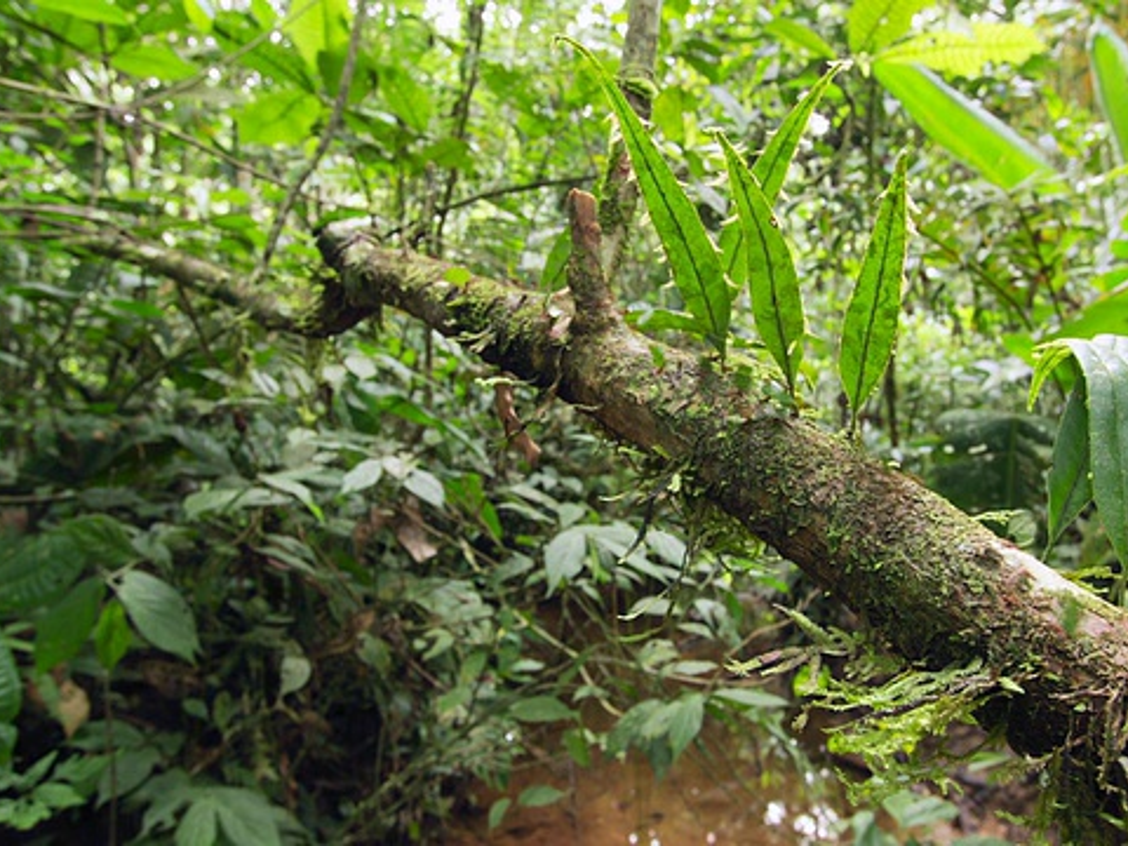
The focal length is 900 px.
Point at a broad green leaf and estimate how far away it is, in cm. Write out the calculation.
Position in the image: (670, 217)
Edge pixels: (567, 38), (724, 353)
Apparent span = sqrt((724 - 567)^2 + (353 - 38)^2) = 352 px
Real span ≈ 17.0 cm
Depth = focal length * real span / apparent span = 900 * 17.0 / 352 = 43.5 cm
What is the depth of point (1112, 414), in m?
0.377
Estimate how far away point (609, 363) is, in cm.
47.9
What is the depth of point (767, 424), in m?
0.426
